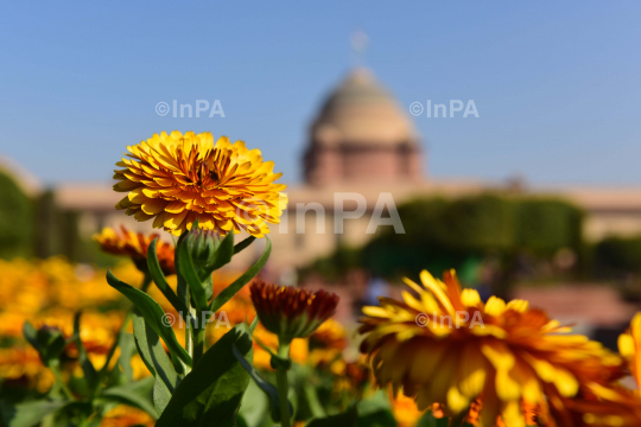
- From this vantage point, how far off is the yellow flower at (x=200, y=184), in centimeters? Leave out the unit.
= 32.1
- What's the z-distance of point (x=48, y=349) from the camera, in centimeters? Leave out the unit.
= 33.9
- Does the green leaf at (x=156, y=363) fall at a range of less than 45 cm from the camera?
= Yes
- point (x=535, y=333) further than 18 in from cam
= No
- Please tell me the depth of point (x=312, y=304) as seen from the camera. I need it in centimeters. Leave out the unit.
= 32.1
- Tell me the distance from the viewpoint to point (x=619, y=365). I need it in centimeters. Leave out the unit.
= 30.3
